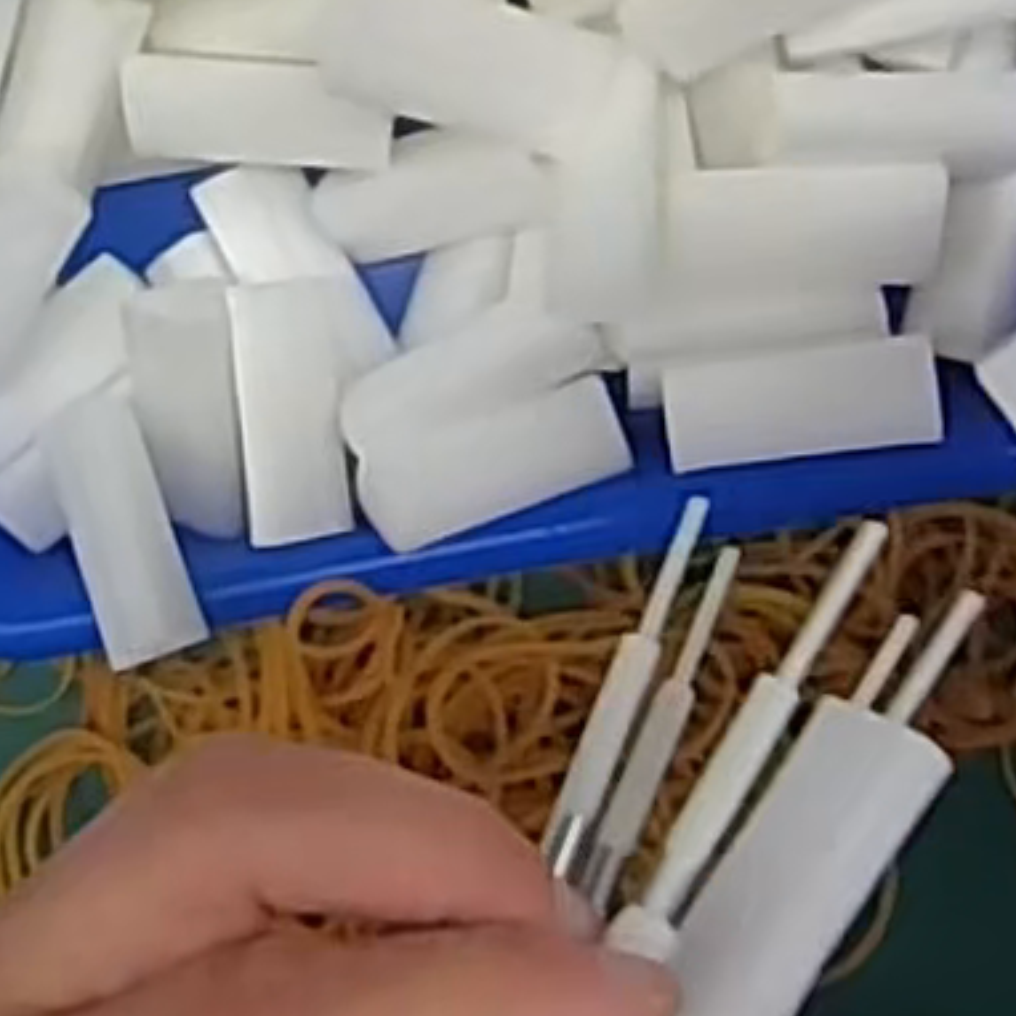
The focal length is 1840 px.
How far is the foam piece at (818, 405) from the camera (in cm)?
31.6
